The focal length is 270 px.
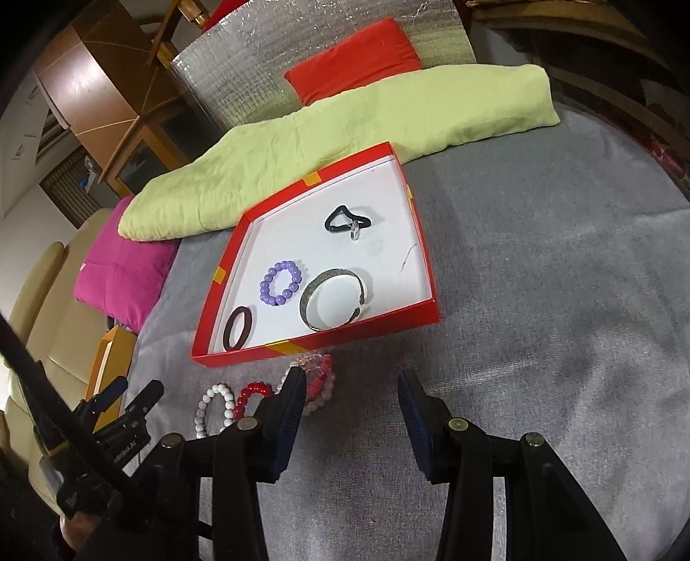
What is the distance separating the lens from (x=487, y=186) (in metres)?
0.238

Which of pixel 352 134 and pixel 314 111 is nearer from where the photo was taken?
pixel 352 134

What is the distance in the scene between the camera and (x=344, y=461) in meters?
0.159

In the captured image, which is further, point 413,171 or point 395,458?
point 413,171

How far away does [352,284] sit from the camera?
239 millimetres

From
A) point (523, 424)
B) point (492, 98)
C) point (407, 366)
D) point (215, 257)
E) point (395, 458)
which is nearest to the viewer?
point (523, 424)

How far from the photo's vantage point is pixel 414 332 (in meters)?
0.191

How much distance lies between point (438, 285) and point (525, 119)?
0.312 metres

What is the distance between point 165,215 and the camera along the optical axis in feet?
1.361

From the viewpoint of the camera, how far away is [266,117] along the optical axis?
0.787m

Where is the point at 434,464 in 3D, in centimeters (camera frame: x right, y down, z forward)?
(2.4, 4.4, 6.1)

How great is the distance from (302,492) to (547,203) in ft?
1.091

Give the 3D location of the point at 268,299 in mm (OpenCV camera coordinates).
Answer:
(-87, -5, 272)

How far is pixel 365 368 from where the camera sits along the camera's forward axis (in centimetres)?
19.2

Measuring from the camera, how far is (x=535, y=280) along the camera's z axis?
16.5cm

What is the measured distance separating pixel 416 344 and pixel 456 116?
0.312 m

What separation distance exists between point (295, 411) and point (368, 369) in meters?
0.100

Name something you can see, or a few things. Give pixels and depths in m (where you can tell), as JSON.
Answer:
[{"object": "purple bead bracelet", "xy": [283, 283]}, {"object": "silver bangle", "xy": [334, 300]}, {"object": "magenta cushion", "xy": [123, 272], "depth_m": 0.455}, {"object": "red bead bracelet", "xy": [253, 389]}, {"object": "white bead bracelet", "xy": [211, 408]}, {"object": "green folded quilt", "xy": [345, 134], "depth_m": 0.342}]
